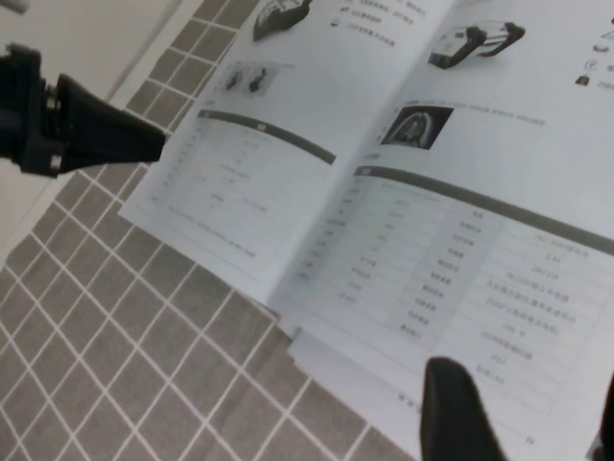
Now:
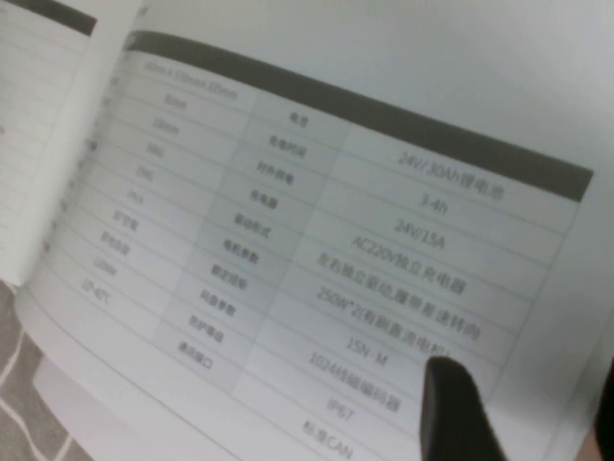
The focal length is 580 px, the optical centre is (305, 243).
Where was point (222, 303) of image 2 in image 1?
[428, 305]
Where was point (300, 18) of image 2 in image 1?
[479, 166]
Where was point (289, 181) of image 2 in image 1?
[471, 244]
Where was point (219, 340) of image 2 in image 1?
[425, 323]
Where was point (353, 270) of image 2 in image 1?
[507, 289]
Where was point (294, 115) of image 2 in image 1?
[475, 213]
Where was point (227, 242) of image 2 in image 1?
[433, 273]
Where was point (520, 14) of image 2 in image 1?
[598, 175]
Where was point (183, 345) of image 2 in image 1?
[403, 326]
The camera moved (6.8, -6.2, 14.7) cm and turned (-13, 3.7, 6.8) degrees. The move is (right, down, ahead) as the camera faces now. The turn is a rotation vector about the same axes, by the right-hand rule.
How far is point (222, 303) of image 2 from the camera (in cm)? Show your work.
Match in image 1: (428, 305)
Lens distortion: small
With the camera's turn undone = (428, 305) rotated by (13, -3.7, -6.8) degrees = (388, 160)
Parallax in x = 388 − 222 = 166 px
Pixels from centre = 388 − 305 = 83 px
Depth = (focal length × move right − pixels from centre × move ahead) / parallax = (580 × 6.8 − 83 × 14.7) / 166 = (3944 − 1220.1) / 166 = 2723.9 / 166 = 16.4 cm
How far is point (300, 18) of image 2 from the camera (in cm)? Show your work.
Match in image 1: (479, 166)
Lens distortion: small
With the camera's turn undone = (479, 166) rotated by (13, -3.7, -6.8) degrees = (429, 9)
Parallax in x = 429 − 300 = 129 px
Pixels from centre = 429 − 305 = 124 px
Depth = (focal length × move right − pixels from centre × move ahead) / parallax = (580 × 6.8 − 124 × 14.7) / 129 = (3944 − 1822.8) / 129 = 2121.2 / 129 = 16.4 cm
